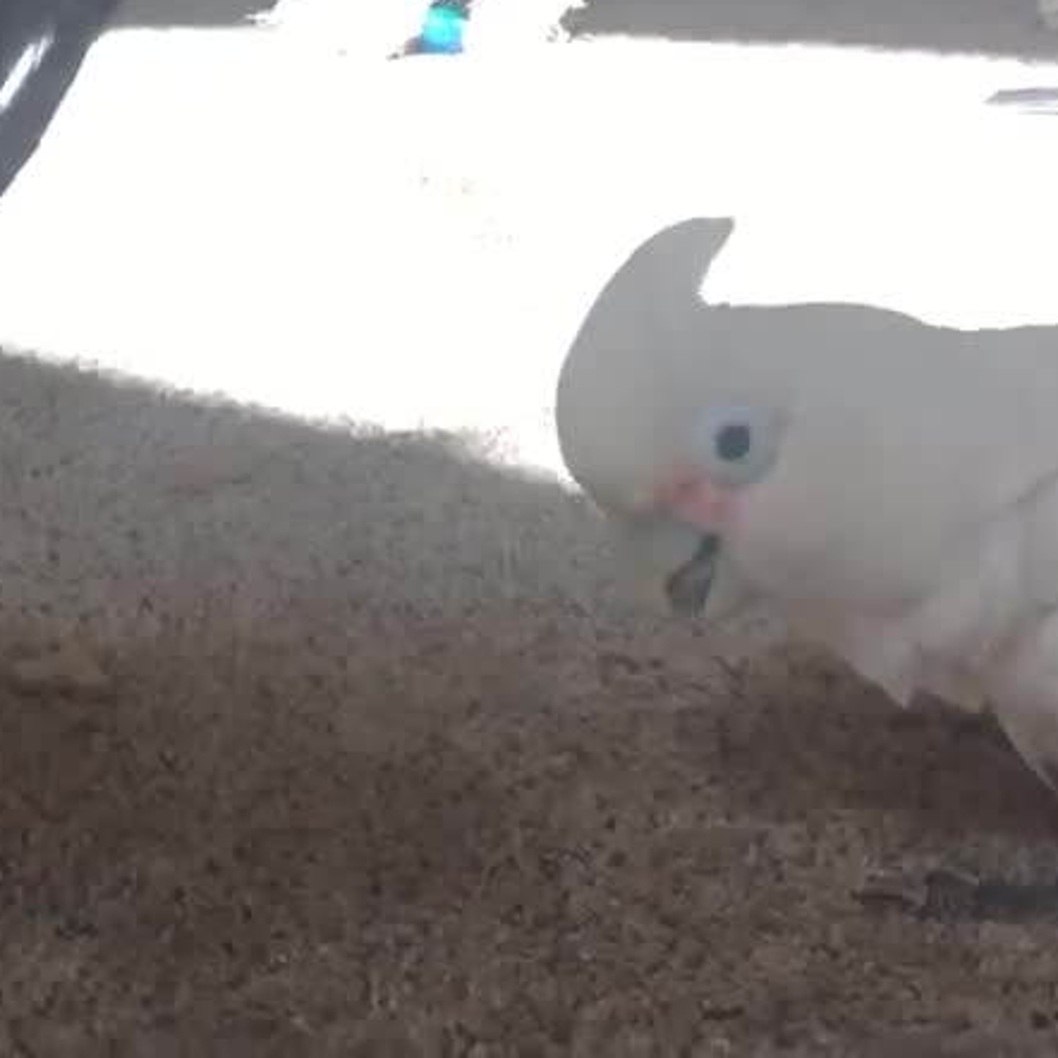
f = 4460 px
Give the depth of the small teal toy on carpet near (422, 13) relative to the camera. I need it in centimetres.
180

